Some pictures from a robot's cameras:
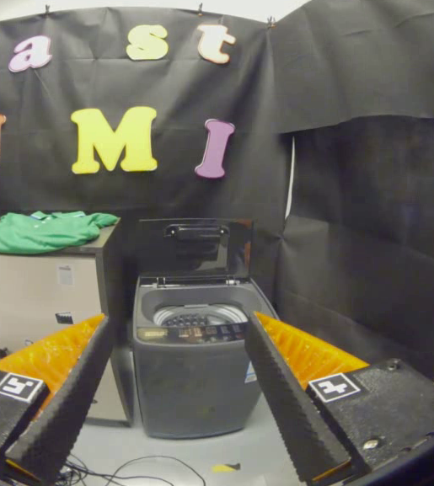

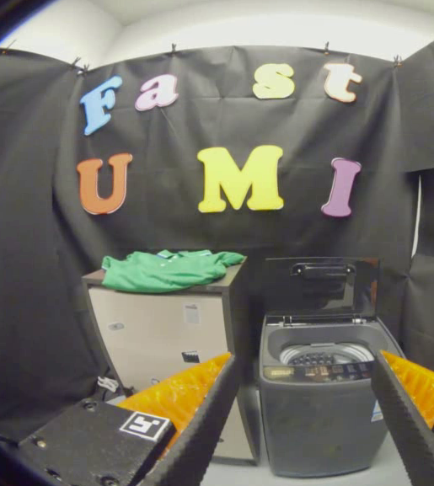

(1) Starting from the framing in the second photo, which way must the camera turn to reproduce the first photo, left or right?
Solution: right
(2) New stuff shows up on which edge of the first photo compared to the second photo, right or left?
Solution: right
